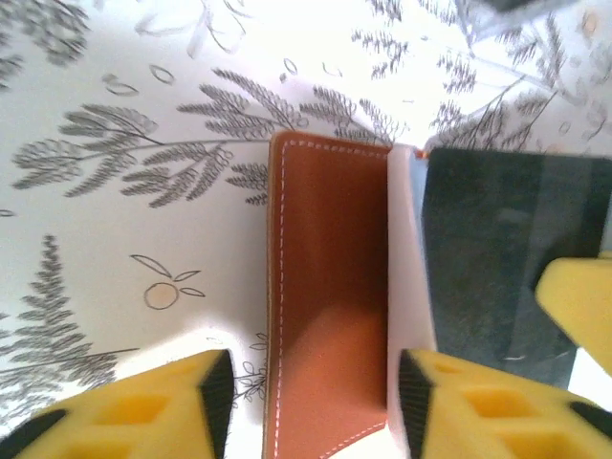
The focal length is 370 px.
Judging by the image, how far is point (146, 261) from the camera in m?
0.10

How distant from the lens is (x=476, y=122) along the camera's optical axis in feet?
0.45

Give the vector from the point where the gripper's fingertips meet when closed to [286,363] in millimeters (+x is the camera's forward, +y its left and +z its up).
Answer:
(19, 9, -6)

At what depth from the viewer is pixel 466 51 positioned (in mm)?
129

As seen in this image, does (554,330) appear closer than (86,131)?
No

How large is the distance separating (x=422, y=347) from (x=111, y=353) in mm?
85

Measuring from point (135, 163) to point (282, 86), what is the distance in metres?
0.04

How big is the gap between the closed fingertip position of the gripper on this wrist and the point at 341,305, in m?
0.03

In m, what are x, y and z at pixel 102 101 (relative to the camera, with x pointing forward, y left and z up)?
(0.089, 0.050, 0.031)

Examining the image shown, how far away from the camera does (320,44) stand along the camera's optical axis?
108mm

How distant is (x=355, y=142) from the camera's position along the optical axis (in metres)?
0.12

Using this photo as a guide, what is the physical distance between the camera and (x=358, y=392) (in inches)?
4.92

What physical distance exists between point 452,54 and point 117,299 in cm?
13.1

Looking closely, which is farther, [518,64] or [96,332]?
[518,64]

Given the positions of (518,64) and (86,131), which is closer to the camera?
(86,131)

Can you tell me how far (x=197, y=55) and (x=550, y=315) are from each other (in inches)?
5.02

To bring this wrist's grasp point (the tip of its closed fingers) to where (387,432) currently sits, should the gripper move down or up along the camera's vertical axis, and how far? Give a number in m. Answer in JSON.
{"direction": "down", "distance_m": 0.044}

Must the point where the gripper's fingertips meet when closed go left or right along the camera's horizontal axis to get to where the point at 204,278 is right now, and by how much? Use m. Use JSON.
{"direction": "left", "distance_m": 0.032}

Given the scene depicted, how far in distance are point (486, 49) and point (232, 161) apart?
10.0 cm

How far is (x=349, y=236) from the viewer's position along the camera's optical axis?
114mm

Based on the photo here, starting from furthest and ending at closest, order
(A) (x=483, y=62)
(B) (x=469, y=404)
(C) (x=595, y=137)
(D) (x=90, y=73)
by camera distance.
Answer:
(C) (x=595, y=137) > (A) (x=483, y=62) > (D) (x=90, y=73) > (B) (x=469, y=404)

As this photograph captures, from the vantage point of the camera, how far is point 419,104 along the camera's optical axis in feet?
0.41

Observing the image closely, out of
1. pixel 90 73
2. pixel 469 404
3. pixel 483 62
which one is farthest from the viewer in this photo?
pixel 483 62

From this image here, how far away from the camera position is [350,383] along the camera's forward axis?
12.3 cm

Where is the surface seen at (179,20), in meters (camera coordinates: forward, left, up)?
(0.092, 0.033, 0.052)

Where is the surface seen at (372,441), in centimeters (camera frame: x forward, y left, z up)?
(14.1, -2.4, -8.1)

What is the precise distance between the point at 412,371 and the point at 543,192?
0.07 metres
